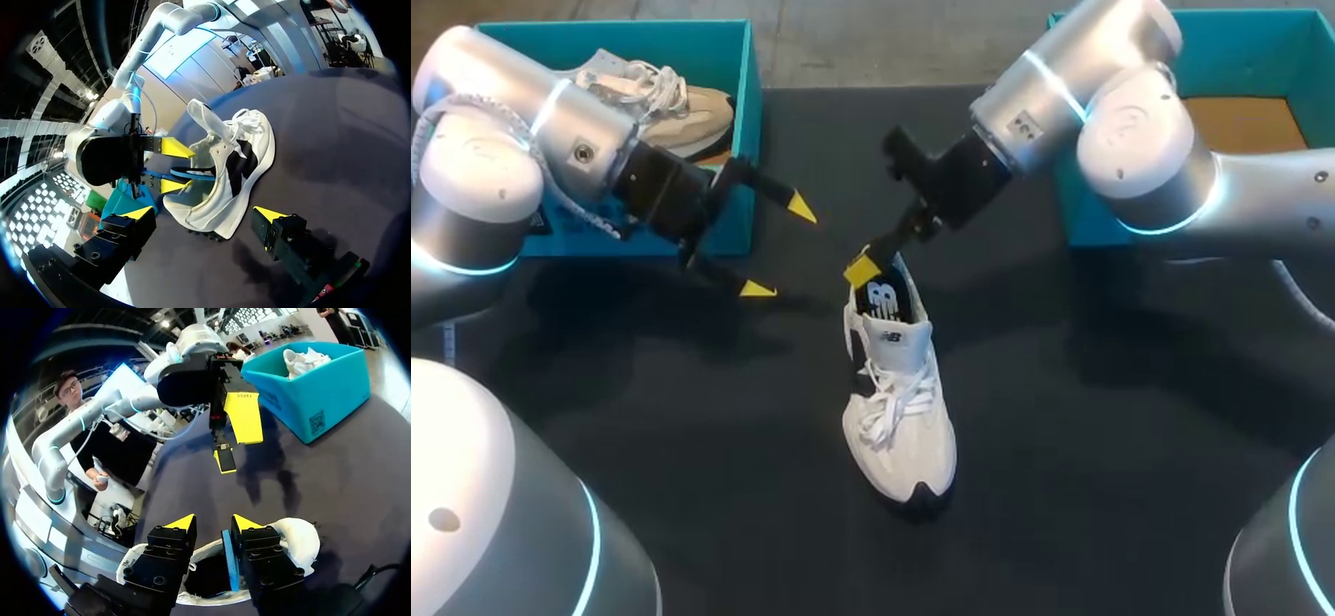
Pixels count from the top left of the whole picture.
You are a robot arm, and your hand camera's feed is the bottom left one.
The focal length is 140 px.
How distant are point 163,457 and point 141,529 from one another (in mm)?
414

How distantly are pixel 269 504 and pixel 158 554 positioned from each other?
0.203 meters

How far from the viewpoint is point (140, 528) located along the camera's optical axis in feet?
1.438

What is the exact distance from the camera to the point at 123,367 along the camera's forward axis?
3.627 ft

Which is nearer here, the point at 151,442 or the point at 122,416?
the point at 122,416

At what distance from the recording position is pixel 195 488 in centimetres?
37.4

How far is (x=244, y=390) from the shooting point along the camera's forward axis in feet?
0.302

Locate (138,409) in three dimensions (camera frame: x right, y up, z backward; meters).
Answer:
(-0.270, 0.200, -0.398)

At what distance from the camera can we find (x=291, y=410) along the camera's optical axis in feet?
0.682

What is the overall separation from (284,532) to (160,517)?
40.4cm

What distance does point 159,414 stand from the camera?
13.399ft

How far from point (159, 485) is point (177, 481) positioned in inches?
5.57

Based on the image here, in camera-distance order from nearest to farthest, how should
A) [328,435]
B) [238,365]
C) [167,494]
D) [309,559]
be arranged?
[309,559], [238,365], [328,435], [167,494]

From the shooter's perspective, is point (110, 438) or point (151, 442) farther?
point (151, 442)

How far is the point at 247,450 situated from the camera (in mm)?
337

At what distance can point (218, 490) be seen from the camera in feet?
1.037

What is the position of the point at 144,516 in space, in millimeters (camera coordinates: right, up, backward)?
(-283, -205, -469)

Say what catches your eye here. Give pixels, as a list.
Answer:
- insole (227,562)
